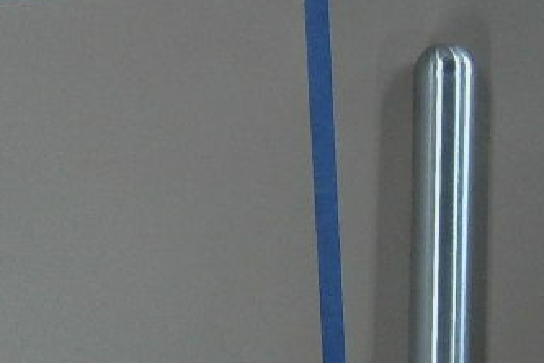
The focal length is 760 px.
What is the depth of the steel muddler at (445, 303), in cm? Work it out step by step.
True size ≈ 2.5 cm
Endpoints: (412, 303), (472, 303)
Size in pixels = 472 - 412 = 60 px
Depth = focal length * true size / size in pixels = 760 * 2.5 / 60 = 31.7 cm
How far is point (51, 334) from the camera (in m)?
0.331
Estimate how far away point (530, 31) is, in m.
0.317
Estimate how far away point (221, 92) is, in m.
0.320
